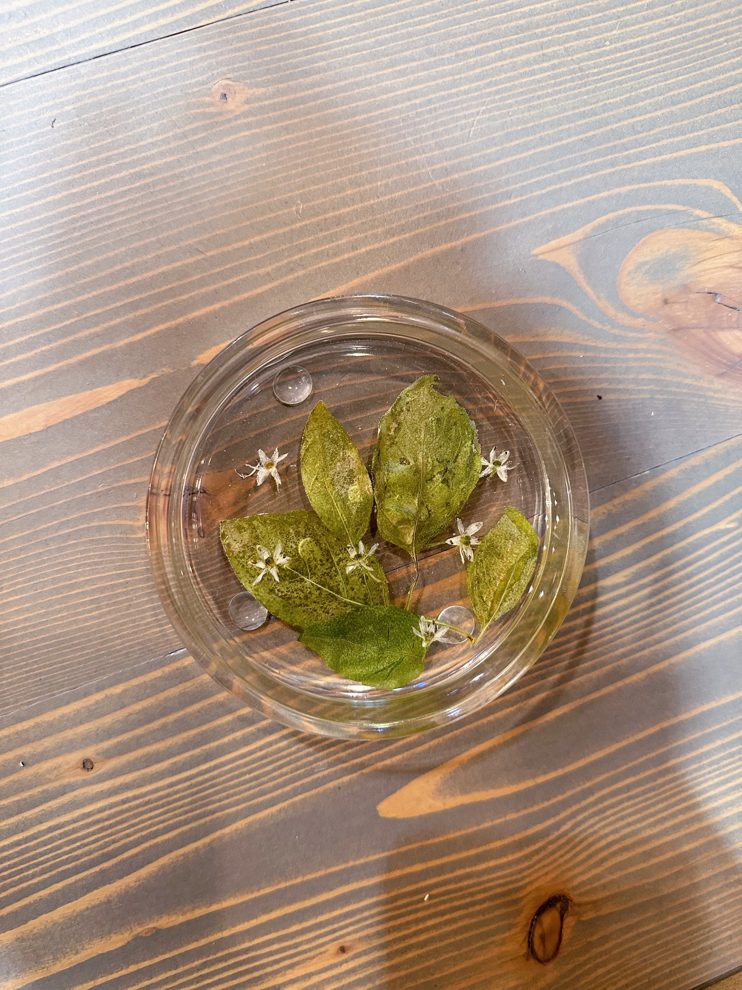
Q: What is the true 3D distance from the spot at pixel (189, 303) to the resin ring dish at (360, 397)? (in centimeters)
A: About 4.2cm
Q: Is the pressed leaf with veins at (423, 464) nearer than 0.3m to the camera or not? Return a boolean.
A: True
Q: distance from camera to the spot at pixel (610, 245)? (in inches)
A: About 8.8in
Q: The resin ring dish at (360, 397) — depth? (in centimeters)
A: About 22.2cm
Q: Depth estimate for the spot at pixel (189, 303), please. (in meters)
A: About 0.219m
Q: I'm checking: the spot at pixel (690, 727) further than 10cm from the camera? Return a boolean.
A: True
